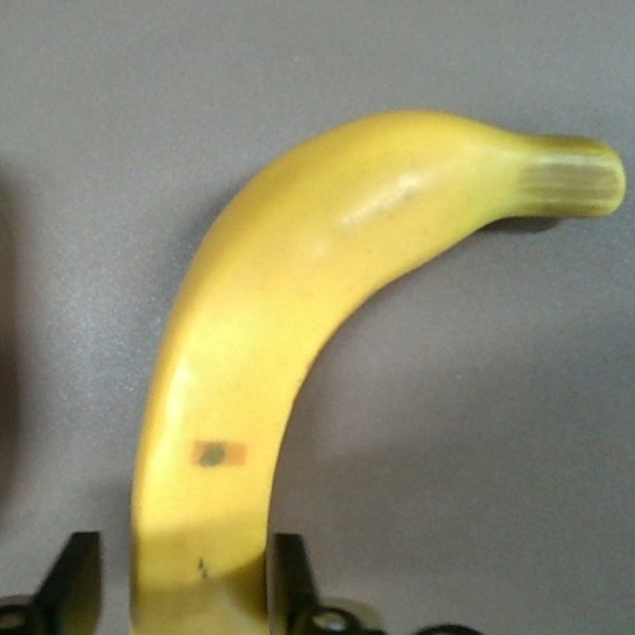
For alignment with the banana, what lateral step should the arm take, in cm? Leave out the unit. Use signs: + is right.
4.1
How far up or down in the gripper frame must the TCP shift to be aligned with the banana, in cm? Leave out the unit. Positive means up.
9.6
